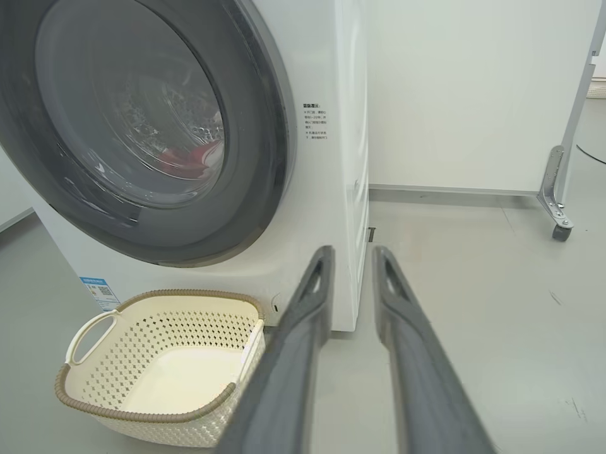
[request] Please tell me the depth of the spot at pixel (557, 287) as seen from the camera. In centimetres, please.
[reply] 66.4 cm
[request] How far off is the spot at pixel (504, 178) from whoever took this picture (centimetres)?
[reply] 90.1 cm
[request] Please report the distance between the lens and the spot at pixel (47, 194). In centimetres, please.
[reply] 51.3 cm
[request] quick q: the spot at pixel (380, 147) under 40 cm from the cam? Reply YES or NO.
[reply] NO
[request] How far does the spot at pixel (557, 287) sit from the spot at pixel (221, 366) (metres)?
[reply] 0.761 m
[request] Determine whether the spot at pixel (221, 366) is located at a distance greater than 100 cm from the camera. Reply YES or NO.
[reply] NO
